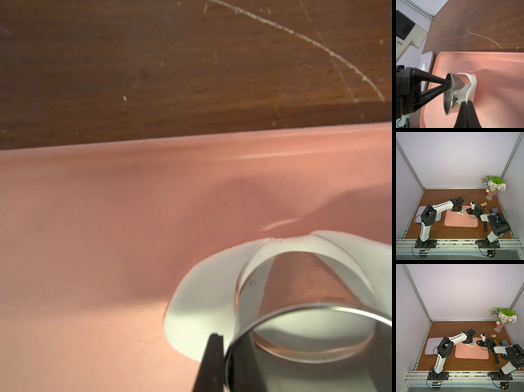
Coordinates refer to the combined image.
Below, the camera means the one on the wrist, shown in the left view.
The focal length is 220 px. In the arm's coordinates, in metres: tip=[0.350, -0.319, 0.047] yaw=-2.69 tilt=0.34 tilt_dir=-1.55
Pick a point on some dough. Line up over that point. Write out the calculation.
Dough: at (201, 298)
Where the gripper would land: (210, 304)
Error right in the picture ≈ -0.005 m
Error up in the picture ≈ 0.004 m
Picture right, in the arm's axes = (cos(yaw), sin(yaw)) = (cos(-2.69), sin(-2.69)) = (-0.900, -0.436)
Picture up, in the arm's axes = (-sin(yaw), cos(yaw)) = (0.436, -0.900)
Move = error right × picture right + error up × picture up = -0.005 × (-0.900, -0.436) + 0.004 × (0.436, -0.900) = (0.006, -0.001) m
New position = tip + move = (0.350, -0.319) + (0.006, -0.001) = (0.356, -0.320) m
Length of the move = √(0.006² + (-0.001)²) = 0.006 m
Lined up before the move (within 0.02 m)? 0.006 < 0.02, so yes
